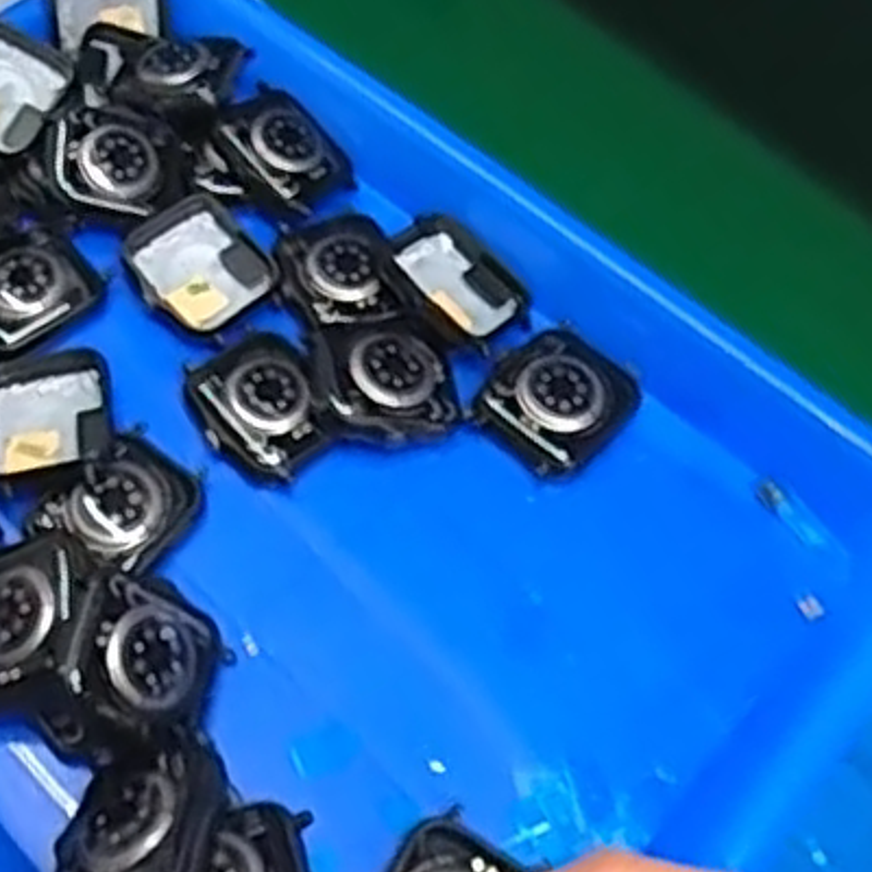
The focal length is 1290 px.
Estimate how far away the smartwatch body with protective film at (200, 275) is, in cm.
39.9
